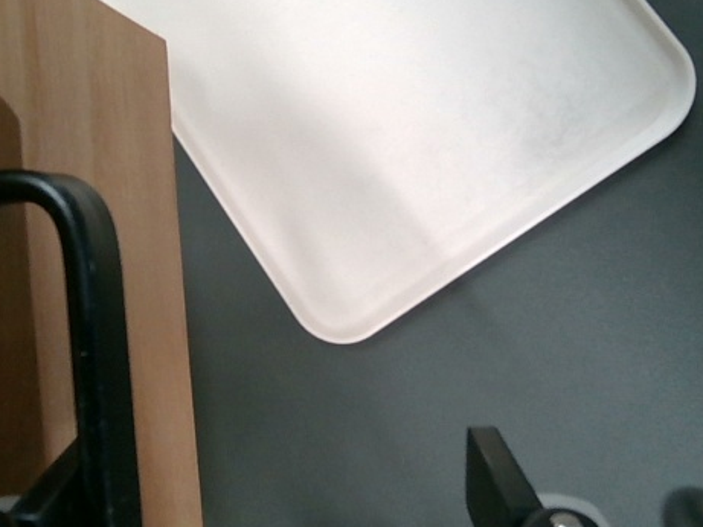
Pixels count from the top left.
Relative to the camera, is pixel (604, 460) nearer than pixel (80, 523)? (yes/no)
No.
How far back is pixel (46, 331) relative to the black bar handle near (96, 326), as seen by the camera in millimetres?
~42 mm.
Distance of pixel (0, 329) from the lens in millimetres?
~144 mm.
